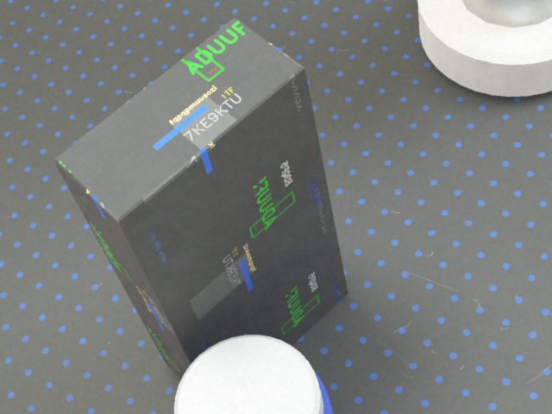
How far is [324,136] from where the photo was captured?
59.5 cm

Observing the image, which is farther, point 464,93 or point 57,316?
point 464,93

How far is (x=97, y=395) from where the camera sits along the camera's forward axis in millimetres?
530

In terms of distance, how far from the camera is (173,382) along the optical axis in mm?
528

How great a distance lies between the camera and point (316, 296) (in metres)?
0.515

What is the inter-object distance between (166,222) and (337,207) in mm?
194

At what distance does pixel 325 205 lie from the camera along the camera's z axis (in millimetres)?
468

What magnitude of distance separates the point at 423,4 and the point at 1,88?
257mm

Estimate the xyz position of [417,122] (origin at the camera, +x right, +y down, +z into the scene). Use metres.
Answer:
(0.078, -0.046, 0.591)

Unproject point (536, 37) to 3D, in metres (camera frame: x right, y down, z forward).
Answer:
(0.137, -0.089, 0.567)

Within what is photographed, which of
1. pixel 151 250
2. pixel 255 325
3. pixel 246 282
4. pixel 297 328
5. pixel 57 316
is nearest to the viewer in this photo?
pixel 151 250

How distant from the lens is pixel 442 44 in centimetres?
58.2

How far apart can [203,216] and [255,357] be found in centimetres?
6.2

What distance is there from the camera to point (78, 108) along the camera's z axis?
633 millimetres

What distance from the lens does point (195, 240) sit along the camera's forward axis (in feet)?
1.346

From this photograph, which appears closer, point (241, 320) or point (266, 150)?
point (266, 150)
